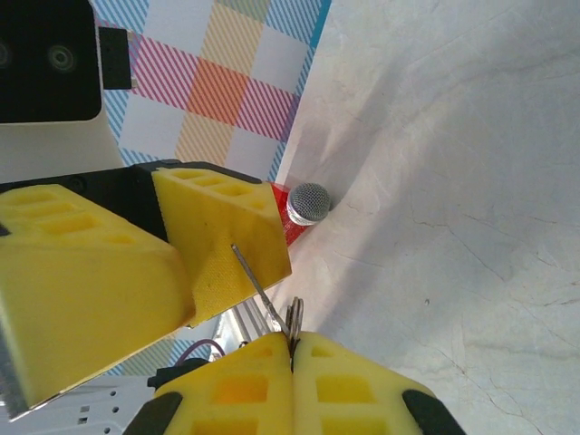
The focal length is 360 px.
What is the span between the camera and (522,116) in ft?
0.764

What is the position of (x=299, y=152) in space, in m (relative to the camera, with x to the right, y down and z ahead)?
(0.021, -0.100, 0.540)

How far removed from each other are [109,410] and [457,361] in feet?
1.065

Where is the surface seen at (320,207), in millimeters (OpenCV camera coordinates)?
(39, -12, 405)

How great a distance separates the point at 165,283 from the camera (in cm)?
6.7

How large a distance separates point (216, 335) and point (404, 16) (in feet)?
2.057

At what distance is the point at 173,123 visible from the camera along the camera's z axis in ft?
1.925

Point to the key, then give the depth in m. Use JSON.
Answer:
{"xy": [256, 283], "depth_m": 0.092}

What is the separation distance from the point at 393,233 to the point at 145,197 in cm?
24.2

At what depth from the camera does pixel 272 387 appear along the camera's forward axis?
2.64 inches

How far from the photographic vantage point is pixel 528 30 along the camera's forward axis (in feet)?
0.792

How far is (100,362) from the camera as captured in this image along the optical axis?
2.64 inches

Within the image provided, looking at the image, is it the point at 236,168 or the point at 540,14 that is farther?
the point at 236,168

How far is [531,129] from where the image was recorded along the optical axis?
0.740ft

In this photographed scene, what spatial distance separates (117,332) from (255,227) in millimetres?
40

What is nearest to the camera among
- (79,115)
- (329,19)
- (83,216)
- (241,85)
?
(83,216)

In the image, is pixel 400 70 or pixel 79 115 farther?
pixel 400 70

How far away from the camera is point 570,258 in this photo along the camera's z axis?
0.192m
